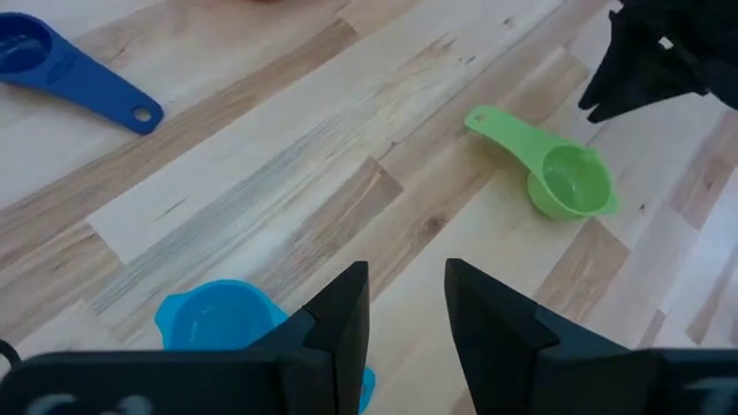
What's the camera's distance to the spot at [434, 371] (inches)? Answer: approximately 10.3 in
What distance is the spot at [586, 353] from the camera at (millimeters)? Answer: approximately 56 mm
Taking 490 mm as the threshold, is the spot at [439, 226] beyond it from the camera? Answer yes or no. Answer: no
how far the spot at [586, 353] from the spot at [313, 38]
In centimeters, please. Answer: approximately 34.8 cm
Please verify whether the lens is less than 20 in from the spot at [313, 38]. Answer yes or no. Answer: yes
